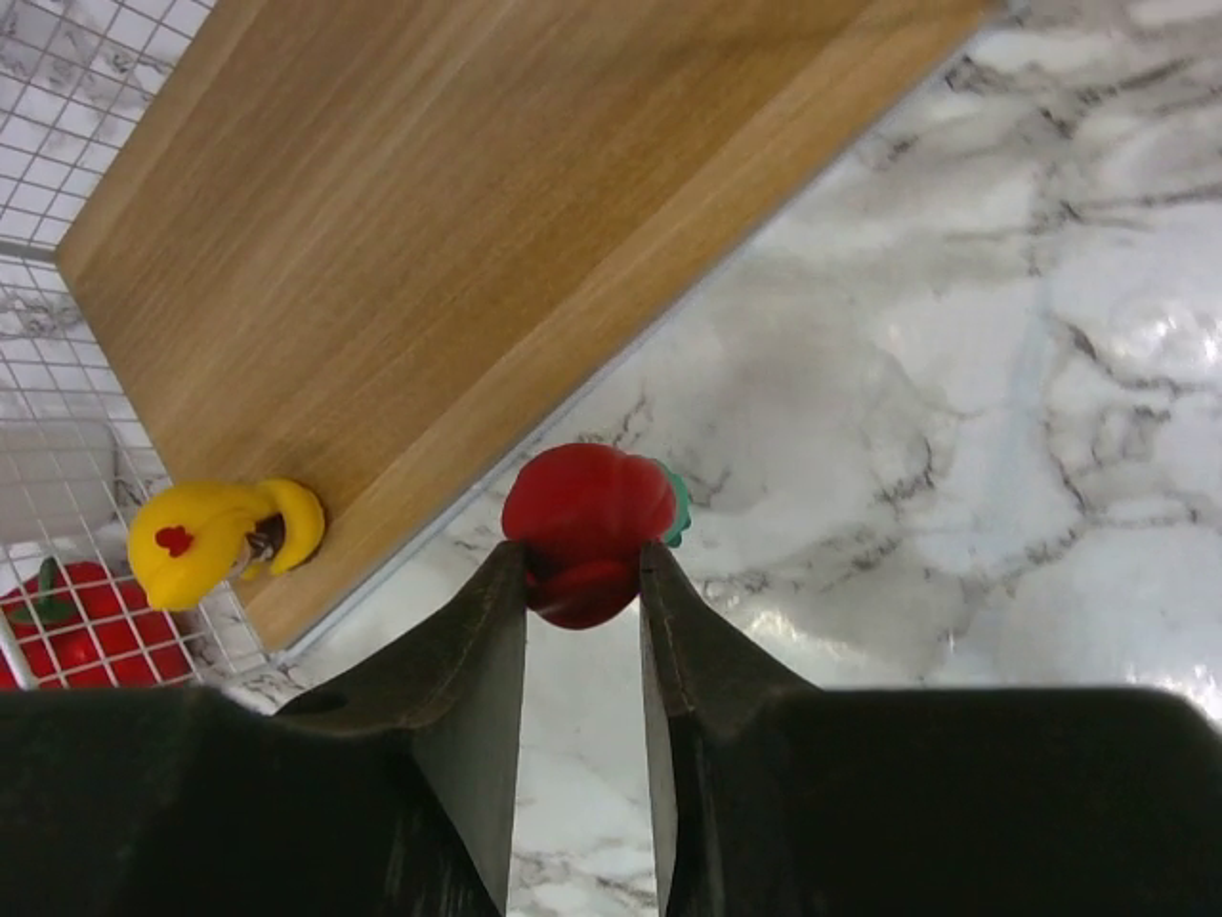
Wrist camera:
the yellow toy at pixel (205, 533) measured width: 3.0 cm
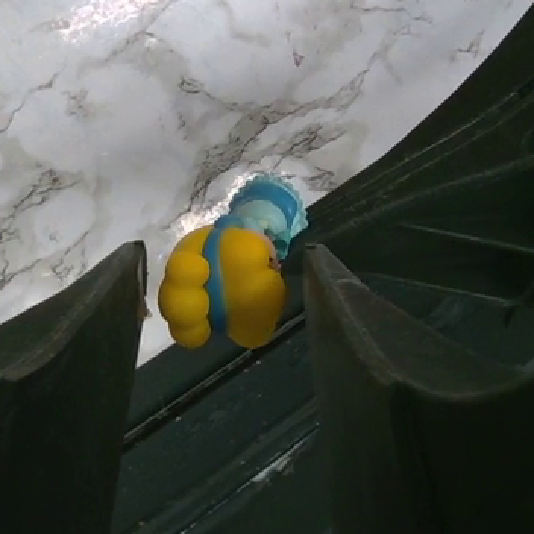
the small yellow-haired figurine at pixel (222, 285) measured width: 2.5 cm
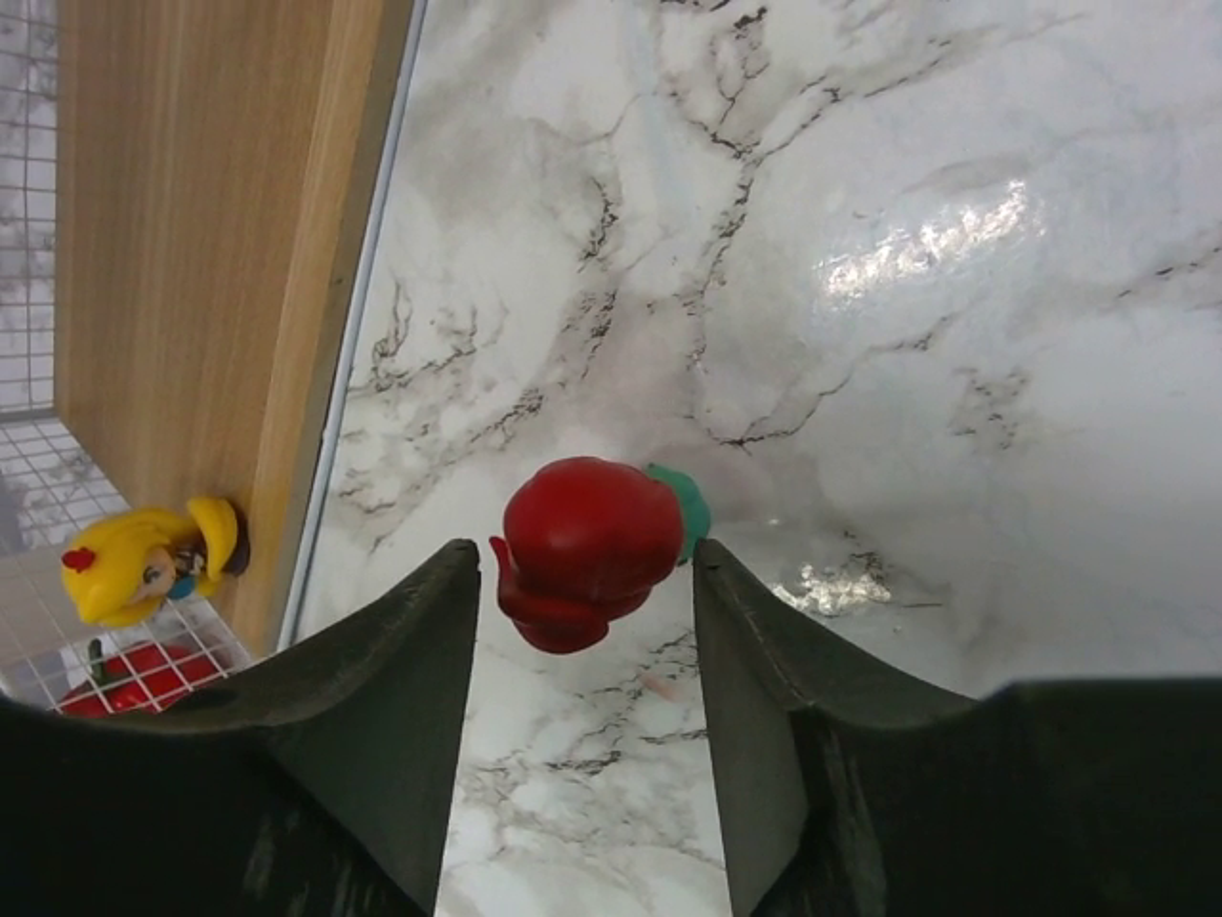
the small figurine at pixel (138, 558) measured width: 3.3 cm
